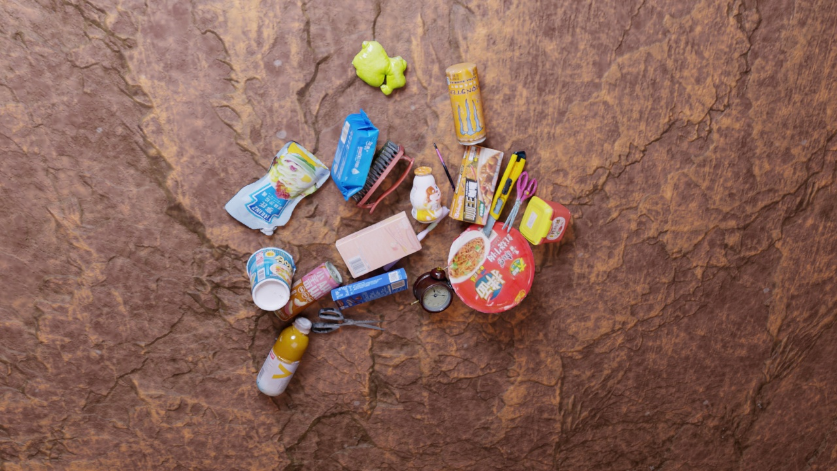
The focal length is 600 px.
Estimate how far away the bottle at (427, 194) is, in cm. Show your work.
Edges: (423, 166), (426, 223)
True size parallel to the image plane: about 11.5 cm
Apparent size = sqrt((426 - 423)^2 + (223 - 166)^2) = 57 px
Distance from the camera = focal length * true size / apparent size = 600 * 11.5 / 57 = 121.1 cm
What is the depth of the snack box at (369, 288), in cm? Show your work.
Edges: (333, 300), (407, 276)
True size parallel to the image plane: about 16.4 cm
Apparent size = sqrt((407 - 333)^2 + (300 - 276)^2) = 78 px
Distance from the camera = focal length * true size / apparent size = 600 * 16.4 / 78 = 126.2 cm
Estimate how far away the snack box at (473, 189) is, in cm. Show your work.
Edges: (485, 147), (467, 221)
True size parallel to the image plane: about 15.5 cm
Apparent size = sqrt((485 - 467)^2 + (221 - 147)^2) = 76 px
Distance from the camera = focal length * true size / apparent size = 600 * 15.5 / 76 = 122.4 cm
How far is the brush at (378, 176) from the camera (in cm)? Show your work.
Edges: (402, 146), (364, 208)
True size parallel to the image plane: about 14.1 cm
Apparent size = sqrt((402 - 364)^2 + (208 - 146)^2) = 73 px
Distance from the camera = focal length * true size / apparent size = 600 * 14.1 / 73 = 115.9 cm
